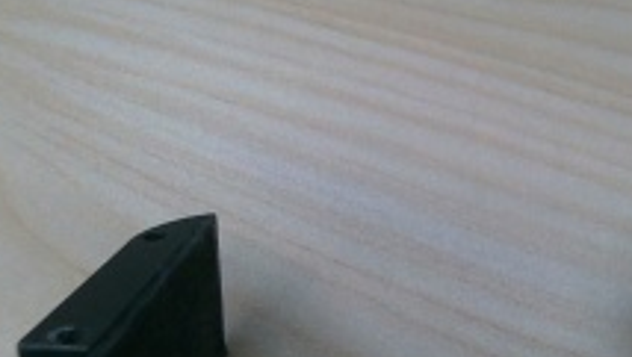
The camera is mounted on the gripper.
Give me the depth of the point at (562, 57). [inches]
5.1 inches, roughly.
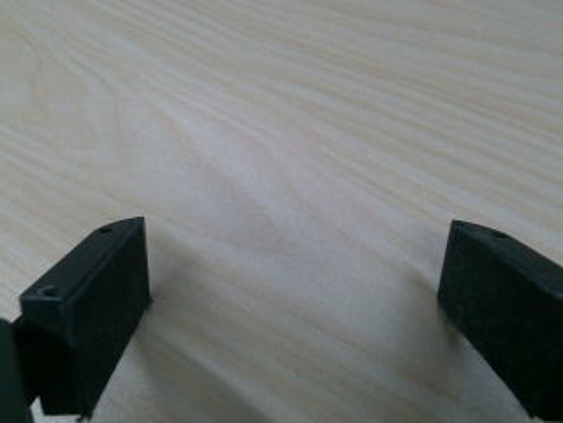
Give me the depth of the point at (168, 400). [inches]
3.4 inches, roughly.
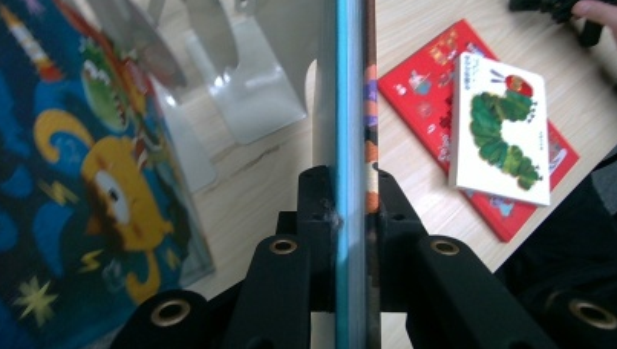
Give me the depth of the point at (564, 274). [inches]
17.1 inches, roughly.
